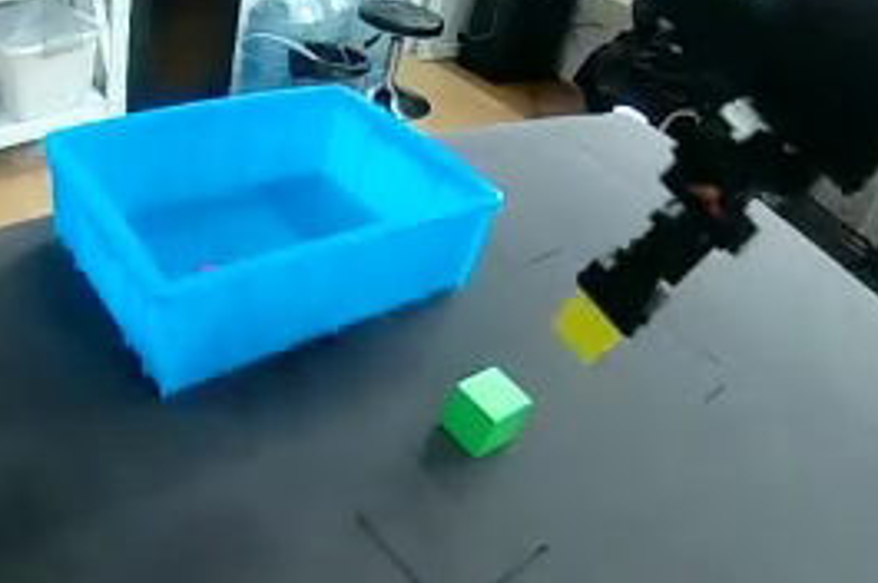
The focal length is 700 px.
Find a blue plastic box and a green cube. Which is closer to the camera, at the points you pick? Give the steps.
Blue plastic box: pixel (240, 226), depth: about 44.7 cm
Green cube: pixel (485, 415), depth: about 33.3 cm
Comparison: 33.3 < 44.7
Closer to the camera: green cube
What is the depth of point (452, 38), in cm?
279.3
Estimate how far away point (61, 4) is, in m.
1.713
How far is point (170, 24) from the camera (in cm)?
182.8
